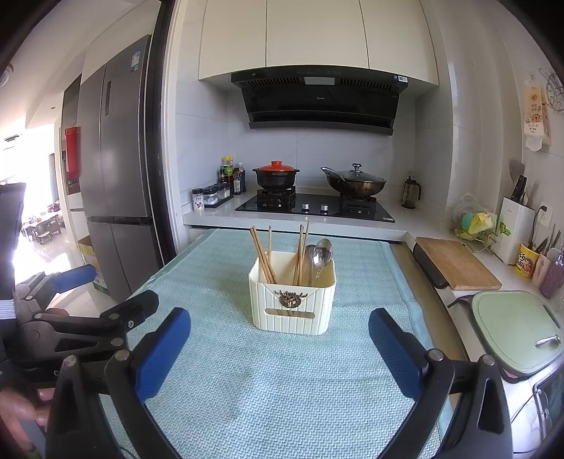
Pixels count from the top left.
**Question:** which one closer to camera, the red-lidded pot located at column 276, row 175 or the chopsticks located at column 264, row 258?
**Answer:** The chopsticks is nearer.

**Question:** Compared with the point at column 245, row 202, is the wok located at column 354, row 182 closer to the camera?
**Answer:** yes

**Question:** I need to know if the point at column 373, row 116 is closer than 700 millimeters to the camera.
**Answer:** no

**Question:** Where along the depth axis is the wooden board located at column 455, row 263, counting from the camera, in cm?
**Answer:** Looks like 49.2 centimeters.

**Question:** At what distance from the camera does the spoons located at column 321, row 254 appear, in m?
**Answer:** 0.453 meters or so.

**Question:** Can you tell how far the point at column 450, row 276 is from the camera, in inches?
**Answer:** Roughly 17.4 inches from the viewpoint.

